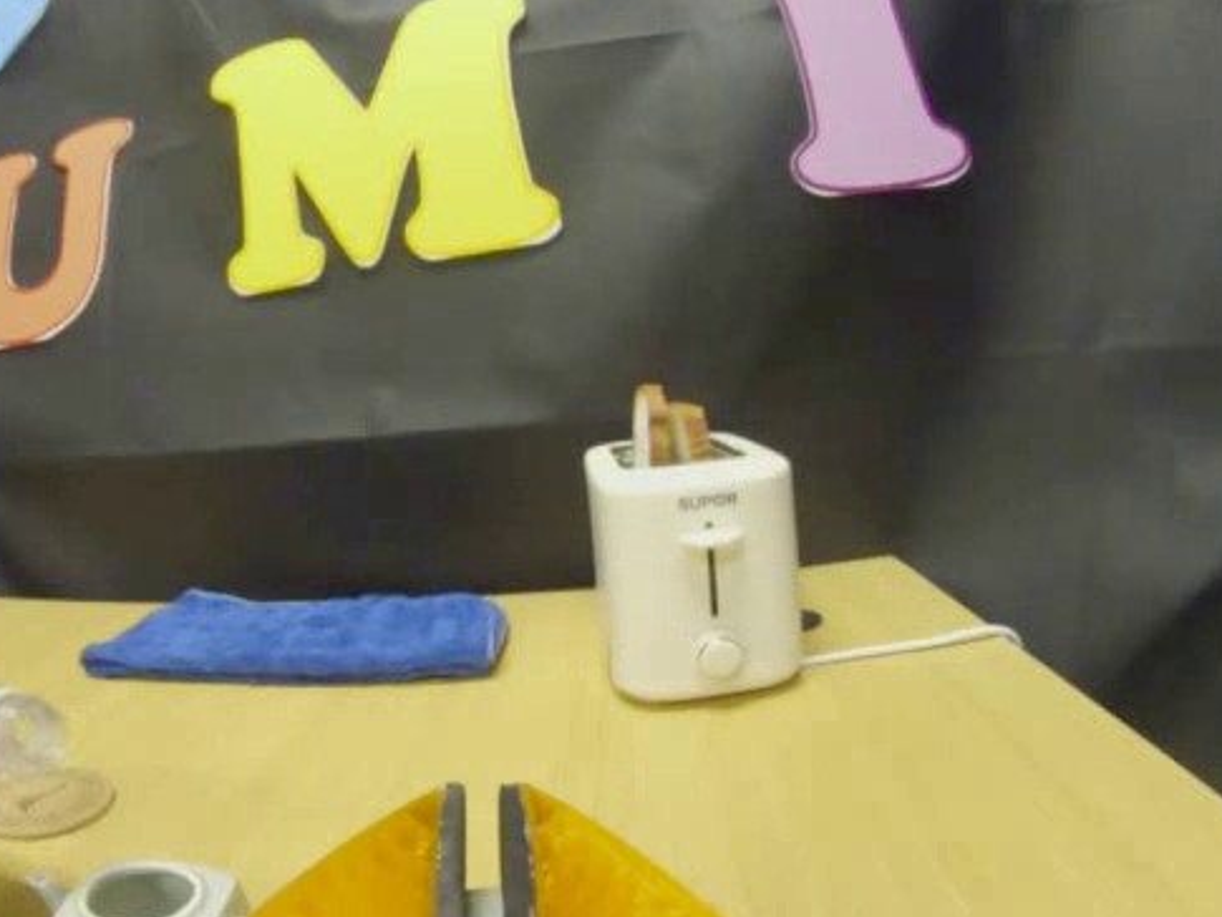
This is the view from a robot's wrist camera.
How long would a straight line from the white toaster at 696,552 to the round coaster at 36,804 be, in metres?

~0.424m.

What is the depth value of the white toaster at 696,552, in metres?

~0.450m.

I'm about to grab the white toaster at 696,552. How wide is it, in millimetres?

~124mm.

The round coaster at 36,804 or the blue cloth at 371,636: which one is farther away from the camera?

The blue cloth.

